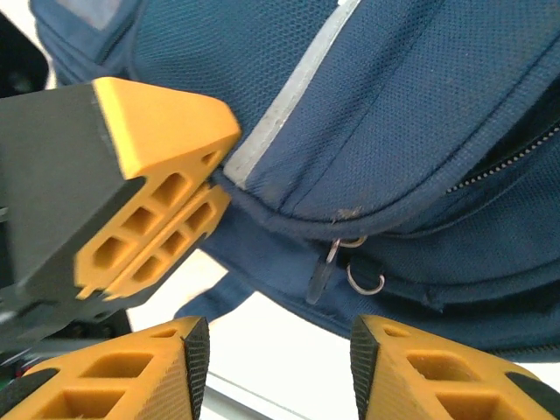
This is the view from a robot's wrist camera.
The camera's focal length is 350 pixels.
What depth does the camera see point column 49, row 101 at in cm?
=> Around 9.0 cm
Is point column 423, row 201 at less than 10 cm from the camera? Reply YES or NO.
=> YES
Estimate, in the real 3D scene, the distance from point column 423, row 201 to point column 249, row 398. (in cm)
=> Around 20.8 cm
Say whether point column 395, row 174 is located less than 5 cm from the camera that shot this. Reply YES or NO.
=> NO
